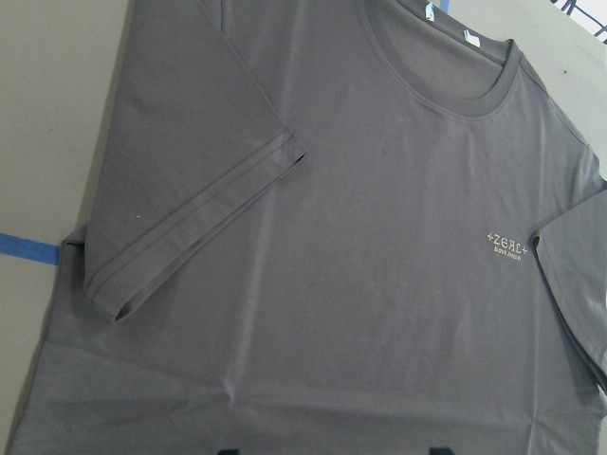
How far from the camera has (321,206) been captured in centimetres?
32.0

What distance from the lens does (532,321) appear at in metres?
0.413

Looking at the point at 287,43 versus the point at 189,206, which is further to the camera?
the point at 287,43

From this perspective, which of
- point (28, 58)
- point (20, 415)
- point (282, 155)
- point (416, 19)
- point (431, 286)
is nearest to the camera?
point (20, 415)

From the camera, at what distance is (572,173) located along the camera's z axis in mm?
477

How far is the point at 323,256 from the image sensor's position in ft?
1.034

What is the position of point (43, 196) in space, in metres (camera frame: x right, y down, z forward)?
(-0.141, -0.018, 0.238)

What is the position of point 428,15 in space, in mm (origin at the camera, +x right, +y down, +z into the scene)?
(113, -195, 399)

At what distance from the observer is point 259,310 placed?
0.287 metres

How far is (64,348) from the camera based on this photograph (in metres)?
0.233

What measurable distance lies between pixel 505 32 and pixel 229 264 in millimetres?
383

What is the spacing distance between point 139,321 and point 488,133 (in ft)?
1.143

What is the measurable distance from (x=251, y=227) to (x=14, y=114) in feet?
0.480

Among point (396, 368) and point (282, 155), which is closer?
point (282, 155)

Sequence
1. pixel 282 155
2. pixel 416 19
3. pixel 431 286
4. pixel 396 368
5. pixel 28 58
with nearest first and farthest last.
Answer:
1. pixel 28 58
2. pixel 282 155
3. pixel 396 368
4. pixel 431 286
5. pixel 416 19

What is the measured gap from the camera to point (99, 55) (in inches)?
10.29

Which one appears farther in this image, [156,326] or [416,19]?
[416,19]

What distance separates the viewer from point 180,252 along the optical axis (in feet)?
0.870

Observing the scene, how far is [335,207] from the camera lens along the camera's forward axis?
1.067 feet

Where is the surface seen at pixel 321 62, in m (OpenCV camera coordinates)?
(0.014, -0.129, 0.338)

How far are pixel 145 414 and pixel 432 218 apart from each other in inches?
10.17

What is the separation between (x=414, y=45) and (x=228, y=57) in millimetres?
179

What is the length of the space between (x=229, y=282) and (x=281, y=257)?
1.59 inches
